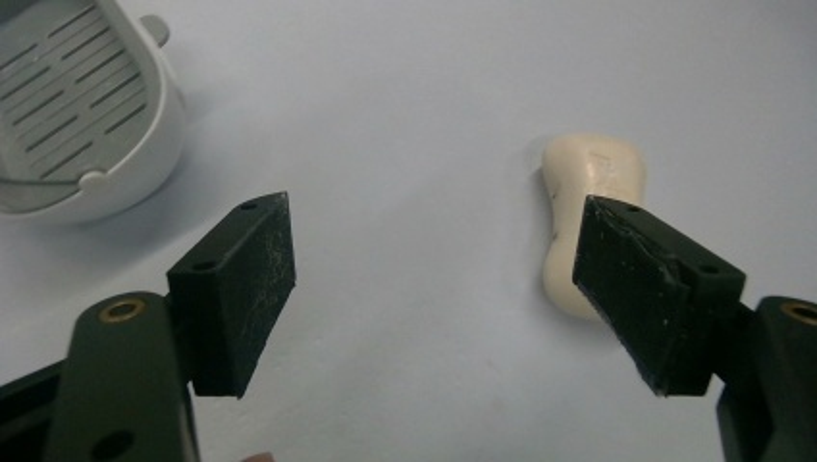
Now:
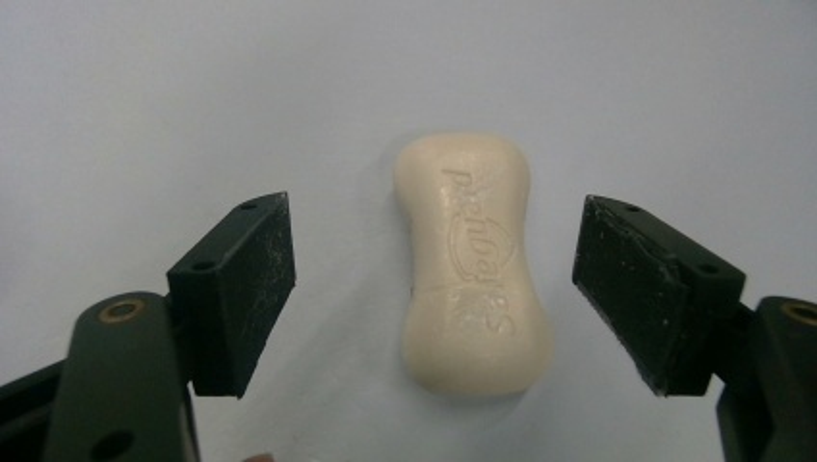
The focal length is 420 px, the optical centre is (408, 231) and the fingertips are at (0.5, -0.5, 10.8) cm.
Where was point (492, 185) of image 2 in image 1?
[624, 168]
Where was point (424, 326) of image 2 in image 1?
[569, 257]
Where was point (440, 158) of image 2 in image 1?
[587, 144]
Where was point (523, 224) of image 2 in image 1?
[642, 200]
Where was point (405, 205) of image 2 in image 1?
[555, 175]
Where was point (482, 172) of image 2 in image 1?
[618, 158]
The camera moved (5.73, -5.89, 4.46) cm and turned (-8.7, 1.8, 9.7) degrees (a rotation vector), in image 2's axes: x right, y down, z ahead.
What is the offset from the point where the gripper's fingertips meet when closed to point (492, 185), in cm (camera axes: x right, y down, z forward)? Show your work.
Match in image 1: (624, 168)
Lens distortion: small
With the camera's turn undone = (624, 168) rotated by (8.7, -1.8, -9.7) degrees = (597, 67)
Disparity in y = 67 - 185 = -118 px
Pixels from centre = 67 - 231 = -164 px
Depth = (focal length * move down - pixels from centre * move ahead) / disparity = (420 * (-5.89) - (-164) * 4.46) / (-118) = (-2473.8 - (-731.44)) / (-118) = -1742.36 / (-118) = 14.8 cm
Right of the camera = (x - centre x) * depth / focal length = (492 - 408) * 14.8 / 420 = 3.0 cm
Down from the camera = (y - centre y) * depth / focal length = (185 - 231) * 14.8 / 420 = -1.6 cm
From the fingertips = (right, down, depth) - fingertips = (3.0, -1.6, 14.8) - (0.5, -0.5, 10.8) = (2.5, -1.1, 4.0) cm
Between the fingers? no
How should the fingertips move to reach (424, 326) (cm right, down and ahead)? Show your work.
Match in image 1: (569, 257)
Lens distortion: small
With the camera's turn undone = (569, 257) rotated by (8.7, -1.8, -9.7) degrees = (552, 167)
Disparity in y = 167 - 326 = -159 px
Pixels from centre = 167 - 231 = -64 px
Depth = (focal length * move down - pixels from centre * move ahead) / disparity = (420 * (-5.89) - (-64) * 4.46) / (-159) = (-2473.8 - (-285.44)) / (-159) = -2188.36 / (-159) = 13.8 cm
Right of the camera = (x - centre x) * depth / focal length = (424 - 408) * 13.8 / 420 = 0.5 cm
Down from the camera = (y - centre y) * depth / focal length = (326 - 231) * 13.8 / 420 = 3.1 cm
From the fingertips = (right, down, depth) - fingertips = (0.5, 3.1, 13.8) - (0.5, -0.5, 10.8) = (0.0, 3.6, 3.0) cm
Between the fingers? no
